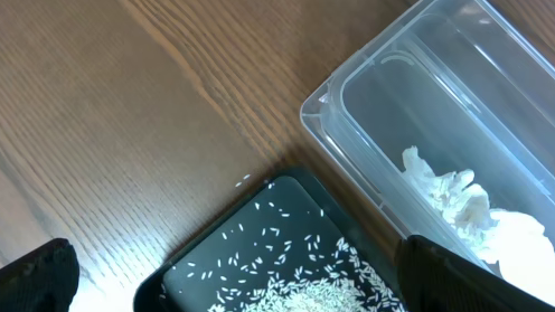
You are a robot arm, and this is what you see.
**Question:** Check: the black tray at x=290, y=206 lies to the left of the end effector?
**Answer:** Nope

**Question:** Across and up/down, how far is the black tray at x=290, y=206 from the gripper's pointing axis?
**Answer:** Right 5.3 cm / down 14.1 cm

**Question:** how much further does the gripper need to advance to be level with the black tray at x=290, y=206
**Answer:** 19.9 cm

